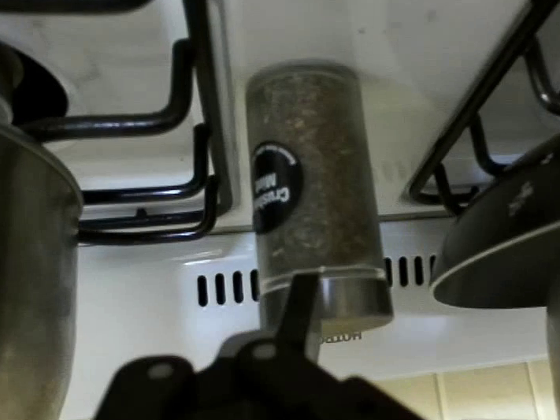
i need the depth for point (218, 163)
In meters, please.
about 0.272 metres
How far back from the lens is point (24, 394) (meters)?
about 0.157 metres
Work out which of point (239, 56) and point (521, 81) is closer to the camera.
point (239, 56)
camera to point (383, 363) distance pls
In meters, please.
about 0.385 metres
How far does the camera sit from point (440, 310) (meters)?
about 0.387 metres
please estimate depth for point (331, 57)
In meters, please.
about 0.205 metres
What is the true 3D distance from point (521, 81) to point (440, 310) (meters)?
about 0.188 metres
